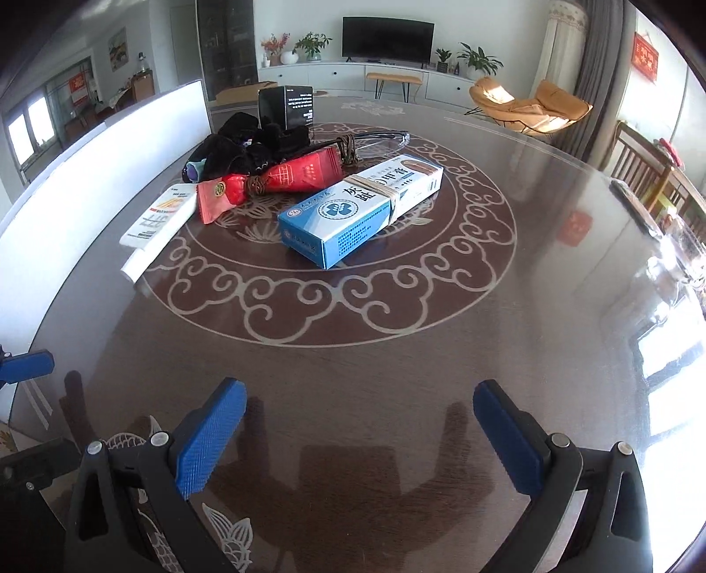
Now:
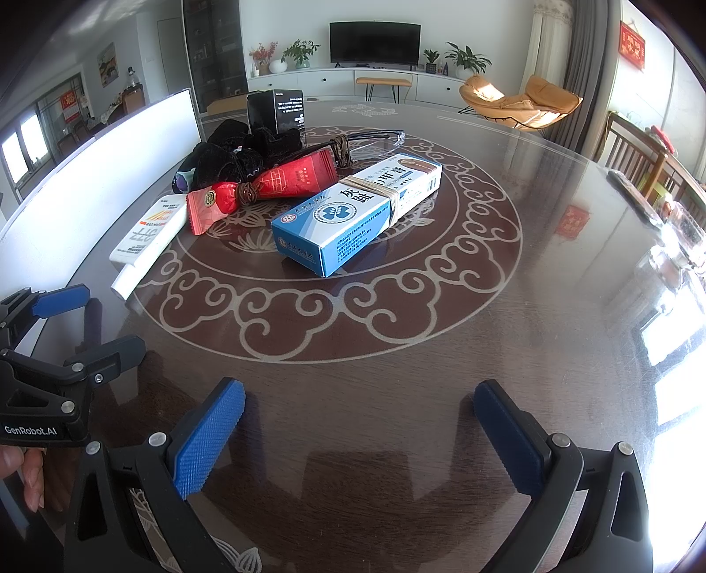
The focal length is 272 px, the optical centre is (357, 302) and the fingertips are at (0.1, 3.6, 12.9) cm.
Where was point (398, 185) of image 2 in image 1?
[399, 185]
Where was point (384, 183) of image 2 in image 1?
[386, 183]
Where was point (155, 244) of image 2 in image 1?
[165, 230]
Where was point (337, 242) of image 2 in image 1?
[339, 237]
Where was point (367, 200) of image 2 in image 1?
[369, 199]
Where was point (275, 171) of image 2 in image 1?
[283, 166]
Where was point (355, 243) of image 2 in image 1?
[356, 239]
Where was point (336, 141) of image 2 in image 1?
[342, 139]
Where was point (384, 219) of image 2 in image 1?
[384, 217]
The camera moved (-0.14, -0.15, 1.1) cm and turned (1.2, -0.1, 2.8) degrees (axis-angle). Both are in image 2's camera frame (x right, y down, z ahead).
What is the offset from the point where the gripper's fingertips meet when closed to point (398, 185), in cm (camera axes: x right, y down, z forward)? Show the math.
In image 1: (399, 185)
Lens distortion: small
With the camera's turn undone = (399, 185) rotated by (-1.2, 0.1, -2.8) degrees = (394, 190)
Parallax in y = 190 - 185 = 5 px, too small to triangulate
Depth by eye: about 16.6 cm
Right of the camera: about 2.7 cm
Down from the camera: about -7.7 cm
Offset = (right, down, depth) - fingertips = (2.7, -7.7, 16.6) - (0.1, 3.6, 12.9) = (2.6, -11.3, 3.7) cm
Between the fingers? no
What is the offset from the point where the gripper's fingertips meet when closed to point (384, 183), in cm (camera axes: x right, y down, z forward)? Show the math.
In image 1: (386, 183)
Lens distortion: small
With the camera's turn undone = (386, 183) rotated by (-1.2, 0.1, -2.8) degrees = (381, 188)
Parallax in y = 188 - 183 = 5 px, too small to triangulate
Depth by eye: about 16.8 cm
Right of the camera: about 1.8 cm
Down from the camera: about -7.9 cm
Offset = (right, down, depth) - fingertips = (1.8, -7.9, 16.8) - (0.1, 3.6, 12.9) = (1.7, -11.5, 3.9) cm
Between the fingers? no
